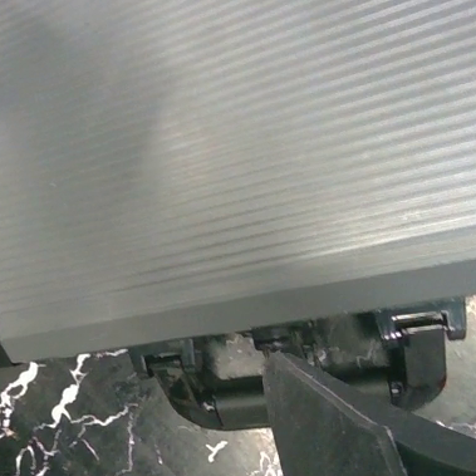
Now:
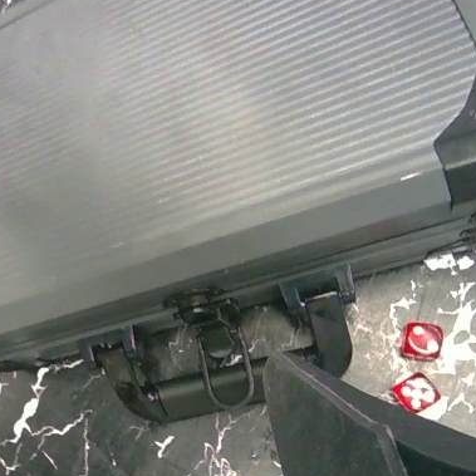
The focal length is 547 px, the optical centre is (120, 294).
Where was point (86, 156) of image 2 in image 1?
[150, 150]
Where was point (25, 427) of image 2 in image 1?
[64, 413]
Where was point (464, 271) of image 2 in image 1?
out of view
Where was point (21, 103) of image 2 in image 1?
[66, 67]
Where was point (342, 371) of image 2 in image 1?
[426, 401]
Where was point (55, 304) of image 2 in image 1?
[111, 331]
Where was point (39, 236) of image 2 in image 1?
[91, 248]
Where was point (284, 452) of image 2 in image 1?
on the gripper
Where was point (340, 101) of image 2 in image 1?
out of view
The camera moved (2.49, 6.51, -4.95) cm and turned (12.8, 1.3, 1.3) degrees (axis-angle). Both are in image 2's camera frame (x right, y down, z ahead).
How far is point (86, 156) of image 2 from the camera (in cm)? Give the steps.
Same point in image 1: (150, 150)
Lens distortion: small
Corrected for the turn = (150, 150) rotated by (-12.8, -1.3, -1.3) degrees = (135, 275)
Shift in y = 275 − 156 = 119 px
Pixels from centre = 275 − 294 = -19 px
Depth = (focal length × move down − pixels from centre × move ahead) ÷ shift = (547 × 6.51 − (-19) × (-4.95)) ÷ 119 = (3560.97 − 94.05) ÷ 119 = 3466.92 ÷ 119 = 29.1 cm
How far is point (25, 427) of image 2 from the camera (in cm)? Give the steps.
Same point in image 1: (64, 413)
Lens distortion: small
Corrected for the turn = (64, 413) rotated by (-12.8, -1.3, -1.3) degrees = (51, 552)
Shift in y = 552 − 427 = 125 px
Pixels from centre = 552 − 294 = 258 px
Depth = (focal length × move down − pixels from centre × move ahead) ÷ shift = (547 × 6.51 − 258 × (-4.95)) ÷ 125 = (3560.97 − (-1277.1)) ÷ 125 = 4838.07 ÷ 125 = 38.7 cm
